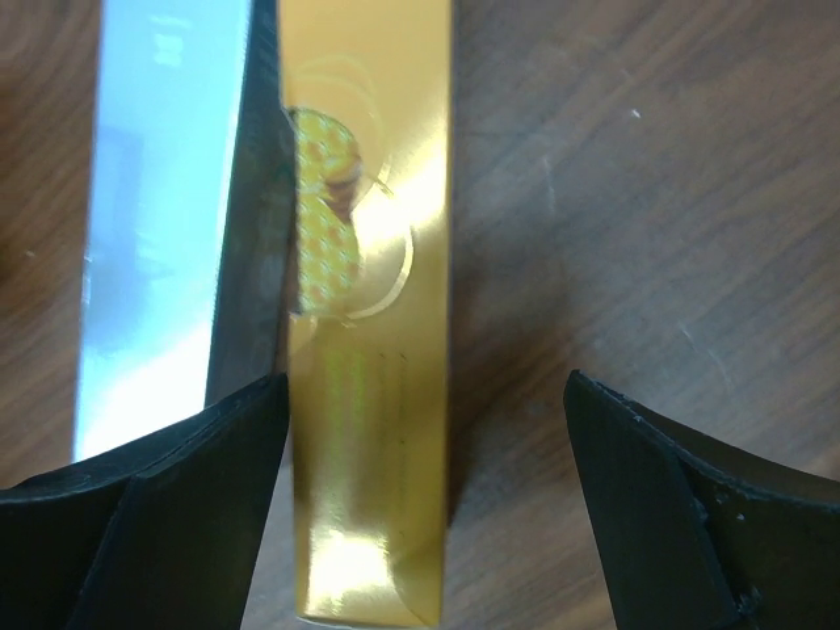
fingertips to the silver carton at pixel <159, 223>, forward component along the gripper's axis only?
2.1 cm
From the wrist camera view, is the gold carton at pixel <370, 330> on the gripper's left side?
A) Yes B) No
A
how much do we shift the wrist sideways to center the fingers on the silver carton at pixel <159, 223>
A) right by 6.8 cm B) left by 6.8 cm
B
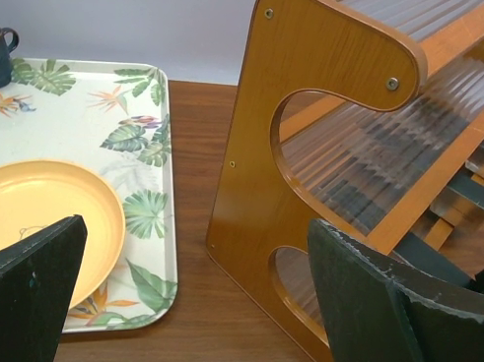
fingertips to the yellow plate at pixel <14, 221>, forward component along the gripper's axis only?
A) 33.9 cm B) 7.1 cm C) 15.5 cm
C
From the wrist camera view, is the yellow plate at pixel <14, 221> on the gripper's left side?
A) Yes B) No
A
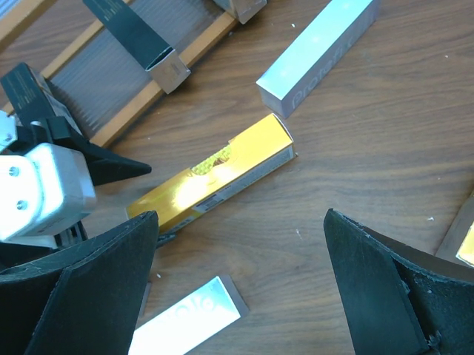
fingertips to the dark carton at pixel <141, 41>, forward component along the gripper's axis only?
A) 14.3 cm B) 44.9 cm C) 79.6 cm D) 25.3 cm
D
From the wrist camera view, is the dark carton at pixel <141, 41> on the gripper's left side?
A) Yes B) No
A
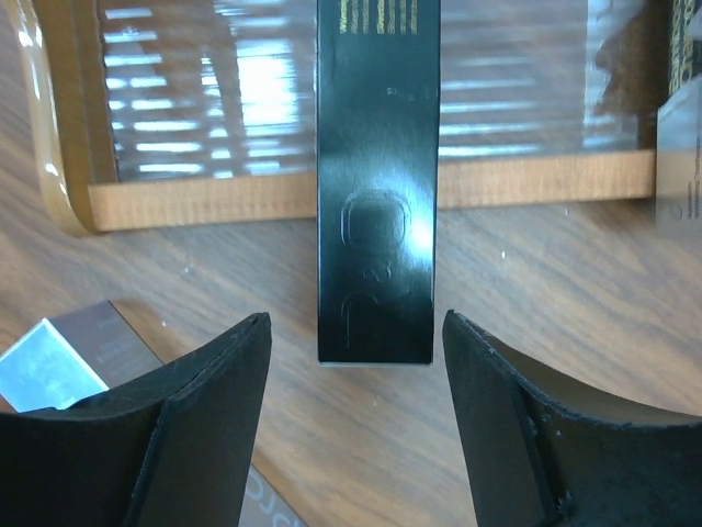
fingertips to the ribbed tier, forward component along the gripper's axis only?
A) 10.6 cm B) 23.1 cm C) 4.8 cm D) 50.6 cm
A
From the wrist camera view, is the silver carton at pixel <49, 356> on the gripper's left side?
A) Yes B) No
A
